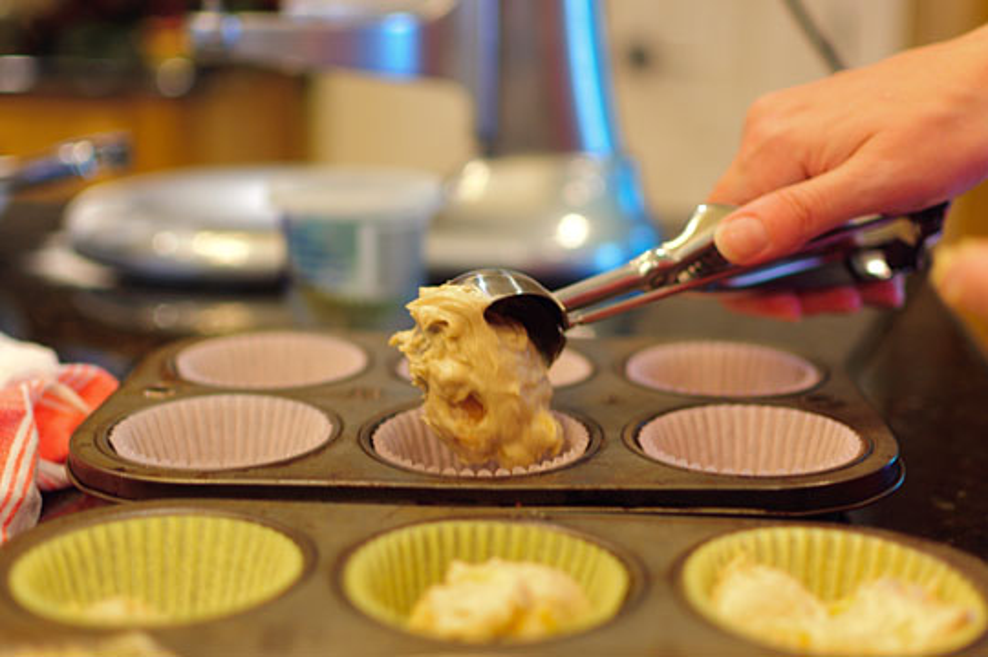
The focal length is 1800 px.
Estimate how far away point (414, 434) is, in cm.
56.9
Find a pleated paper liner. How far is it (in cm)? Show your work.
Location: (156, 571)
Edge pixels: (10, 582), (302, 557)
Span in the image = sqrt((302 - 10)**2 + (582 - 557)**2) = 293 px
Physical span ~ 7.6 cm
Depth = focal length * physical span / span in the image = 1800 * 7.6 / 293 = 46.7 cm
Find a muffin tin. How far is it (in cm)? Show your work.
Location: (588, 398)
Edge pixels: (83, 427), (895, 441)
Span in the image = sqrt((895 - 83)**2 + (441 - 427)**2) = 812 px
Physical span ~ 25.4 cm
Depth = focal length * physical span / span in the image = 1800 * 25.4 / 812 = 56.3 cm
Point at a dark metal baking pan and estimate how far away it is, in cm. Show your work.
Location: (551, 487)
Edge pixels: (75, 443), (895, 451)
Span in the image = sqrt((895 - 75)**2 + (451 - 443)**2) = 820 px
Physical span ~ 23.0 cm
Depth = focal length * physical span / span in the image = 1800 * 23.0 / 820 = 50.5 cm
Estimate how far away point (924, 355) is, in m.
0.685
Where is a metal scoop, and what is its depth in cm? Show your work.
Location: (705, 273)
Edge pixels: (452, 280), (939, 233)
Span in the image = sqrt((939 - 452)**2 + (280 - 233)**2) = 489 px
Physical span ~ 15.2 cm
Depth = focal length * physical span / span in the image = 1800 * 15.2 / 489 = 56.0 cm
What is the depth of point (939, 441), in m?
0.585
